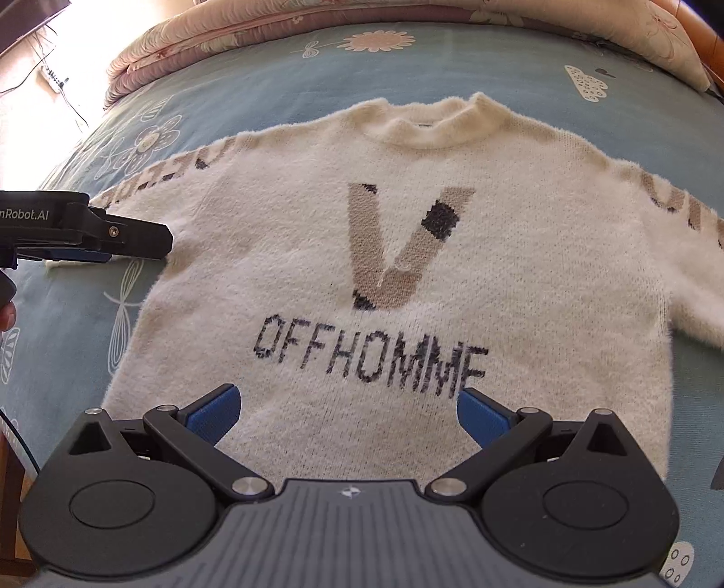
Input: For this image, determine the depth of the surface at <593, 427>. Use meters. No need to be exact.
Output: 0.07 meters
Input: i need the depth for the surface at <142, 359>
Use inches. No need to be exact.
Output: 10 inches
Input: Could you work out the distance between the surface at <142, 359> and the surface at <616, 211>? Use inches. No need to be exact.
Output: 17 inches
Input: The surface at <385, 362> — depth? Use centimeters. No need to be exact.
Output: 20 centimeters
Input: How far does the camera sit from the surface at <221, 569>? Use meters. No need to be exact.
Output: 0.04 meters
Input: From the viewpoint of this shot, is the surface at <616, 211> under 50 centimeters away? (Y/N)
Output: Y
